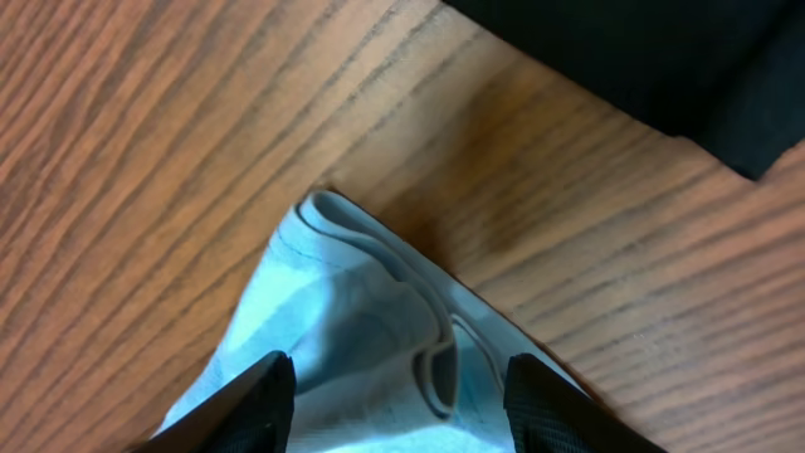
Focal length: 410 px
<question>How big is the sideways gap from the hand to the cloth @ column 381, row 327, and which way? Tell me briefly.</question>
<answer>0.5 cm left, more or less.</answer>
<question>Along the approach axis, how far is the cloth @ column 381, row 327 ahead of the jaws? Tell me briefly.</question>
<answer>1.8 cm.</answer>
